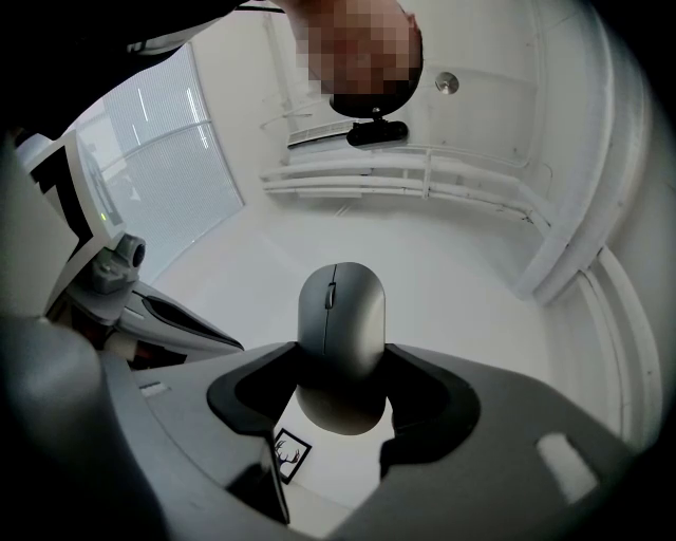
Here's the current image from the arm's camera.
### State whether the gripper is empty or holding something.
Holding something

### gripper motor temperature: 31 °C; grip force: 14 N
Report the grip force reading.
The grip force is 14 N.

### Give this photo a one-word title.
Grasp

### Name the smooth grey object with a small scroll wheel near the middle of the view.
It is a computer mouse.

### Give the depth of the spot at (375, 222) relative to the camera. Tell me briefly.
About 1.58 m.

